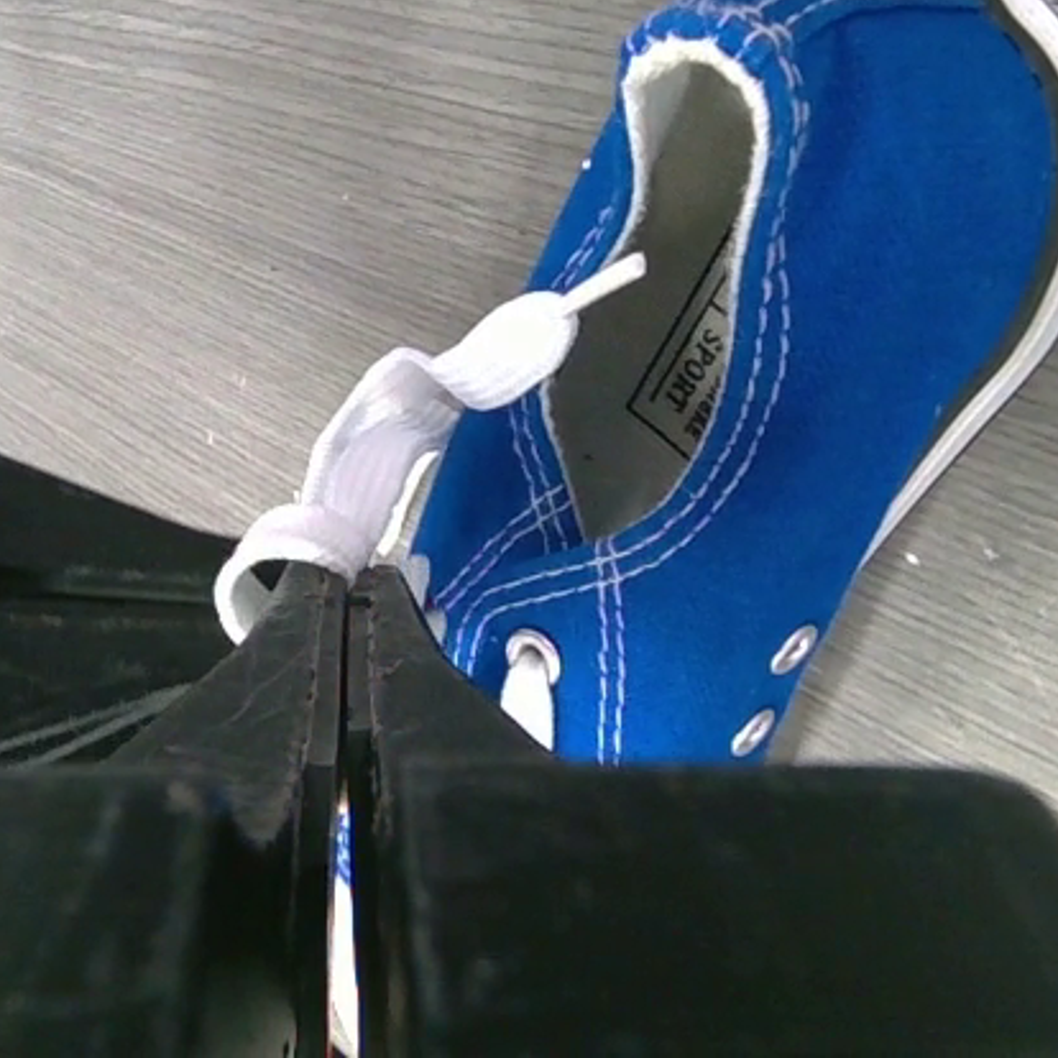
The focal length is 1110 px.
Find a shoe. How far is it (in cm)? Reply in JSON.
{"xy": [849, 177], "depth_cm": 11.0}
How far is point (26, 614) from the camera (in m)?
0.133
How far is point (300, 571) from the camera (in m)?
0.133
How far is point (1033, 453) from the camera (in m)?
0.164
